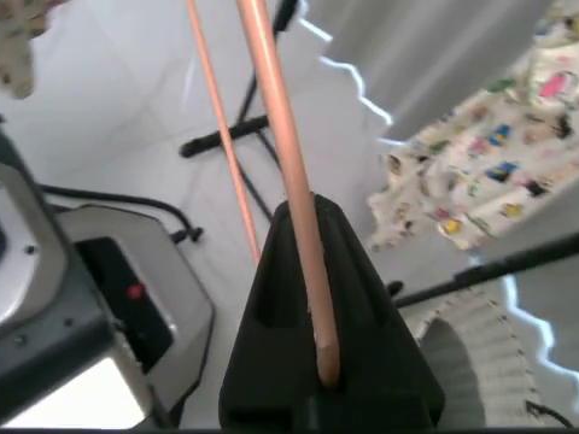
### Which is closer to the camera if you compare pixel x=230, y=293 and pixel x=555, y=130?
Pixel x=555, y=130

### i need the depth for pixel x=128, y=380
About 29.0 centimetres

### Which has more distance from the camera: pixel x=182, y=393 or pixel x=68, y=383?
Pixel x=182, y=393

